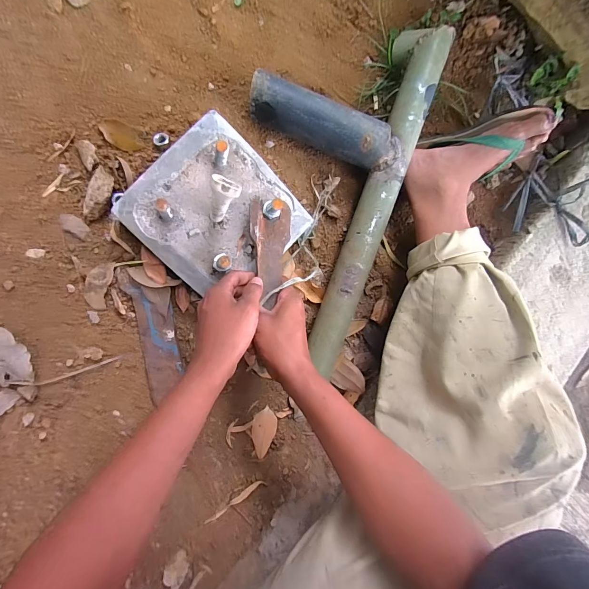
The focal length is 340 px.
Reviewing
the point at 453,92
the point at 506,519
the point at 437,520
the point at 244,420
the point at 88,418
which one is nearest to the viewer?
the point at 437,520

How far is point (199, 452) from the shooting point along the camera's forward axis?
1.725 ft

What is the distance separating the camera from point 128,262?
1.613 feet

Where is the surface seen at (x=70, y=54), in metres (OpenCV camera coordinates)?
(-0.336, -0.360, 0.514)

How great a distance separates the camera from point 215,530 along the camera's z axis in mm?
524

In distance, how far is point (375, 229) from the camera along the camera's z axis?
54.6 cm

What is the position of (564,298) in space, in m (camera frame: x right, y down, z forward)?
(0.485, 0.006, 0.625)

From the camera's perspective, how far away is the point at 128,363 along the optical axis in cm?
50.8

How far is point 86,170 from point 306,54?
0.41 meters

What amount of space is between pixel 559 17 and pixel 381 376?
2.006 ft

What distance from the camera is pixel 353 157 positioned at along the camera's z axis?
1.795ft

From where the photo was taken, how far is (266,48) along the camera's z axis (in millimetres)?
581

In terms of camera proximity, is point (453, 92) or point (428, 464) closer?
point (428, 464)

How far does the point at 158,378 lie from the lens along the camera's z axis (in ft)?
1.68

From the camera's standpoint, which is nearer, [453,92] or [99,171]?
[99,171]

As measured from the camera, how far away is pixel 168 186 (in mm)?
459

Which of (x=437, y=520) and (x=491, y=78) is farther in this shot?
(x=491, y=78)

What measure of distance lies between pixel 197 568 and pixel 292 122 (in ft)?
2.26

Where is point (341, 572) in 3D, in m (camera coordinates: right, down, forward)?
(0.049, 0.291, 0.361)

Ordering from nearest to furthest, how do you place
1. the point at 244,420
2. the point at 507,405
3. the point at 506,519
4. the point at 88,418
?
the point at 506,519
the point at 507,405
the point at 88,418
the point at 244,420

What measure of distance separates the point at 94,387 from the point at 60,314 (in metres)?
0.12

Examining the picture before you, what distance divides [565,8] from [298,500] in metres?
0.83

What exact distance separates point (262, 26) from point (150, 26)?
17.9 cm
